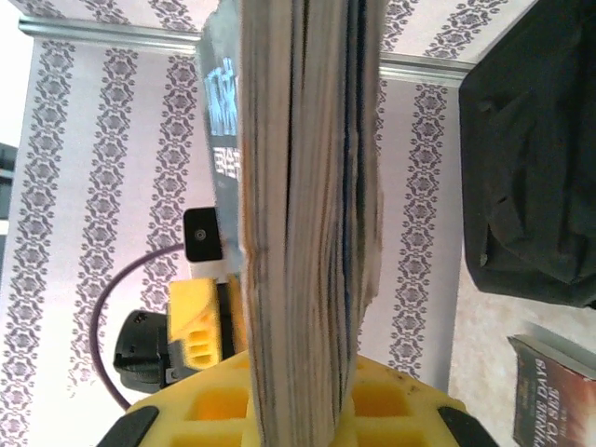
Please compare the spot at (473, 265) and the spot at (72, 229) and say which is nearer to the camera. Pretty sure it's the spot at (473, 265).
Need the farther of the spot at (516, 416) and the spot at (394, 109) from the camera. the spot at (394, 109)
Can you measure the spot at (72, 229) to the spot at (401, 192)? 0.704 meters
